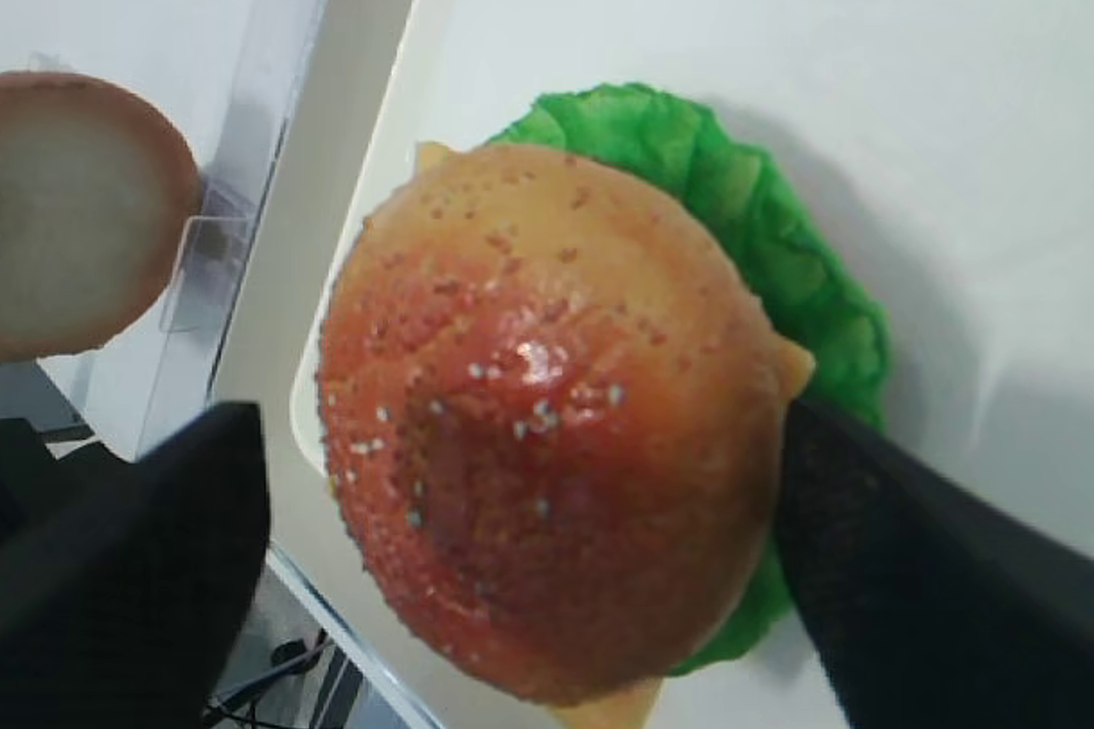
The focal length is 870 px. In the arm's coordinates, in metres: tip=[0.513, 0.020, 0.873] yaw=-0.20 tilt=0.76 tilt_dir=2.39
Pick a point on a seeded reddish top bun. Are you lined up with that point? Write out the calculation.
Seeded reddish top bun: pixel (557, 377)
Going straight down, the gripper lands at: (532, 454)
Offset right in the picture ≈ 0.004 m
Offset up in the picture ≈ 0.011 m
Picture right, in the arm's axes = (cos(yaw), sin(yaw)) = (cos(-0.20), sin(-0.20)) = (0.980, -0.199)
Picture up, in the arm's axes = (-sin(yaw), cos(yaw)) = (0.199, 0.980)
Move = offset right × picture right + offset up × picture up = 0.004 × (0.980, -0.199) + 0.011 × (0.199, 0.980) = (0.006, 0.010) m
Target = tip + move = (0.513, 0.020) + (0.006, 0.010) = (0.519, 0.030) m
Length of the move = √(0.006² + 0.010²) = 0.012 m
Lined up (within 0.02 m)? 0.012 < 0.02, so yes
